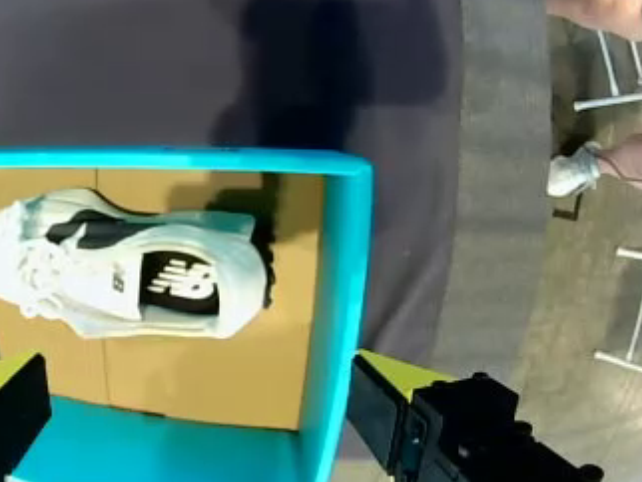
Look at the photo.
### Guess how far the point at column 385, row 307 is from the lens. Reply in plain English.
407 millimeters.

### What's the camera depth reading for the boxed shoe at column 114, row 269? Reply in plain English.
Maybe 269 millimeters.

### Along the viewing direction, how far away is the point at column 114, row 74? Reply in plain English.
About 327 millimeters from the camera.

### Give an estimate of the distance between the boxed shoe at column 114, row 269 and the point at column 126, row 313. Reply in plain English.
roughly 34 millimeters

### What's nearer the camera in this picture, the point at column 477, row 160 or the point at column 126, row 313? Reply in plain English.
The closer one is the point at column 126, row 313.

### Tell me how far into the scene the point at column 194, row 180 sits, measured from the camera. Reply in plain English.
Its depth is about 356 millimeters.

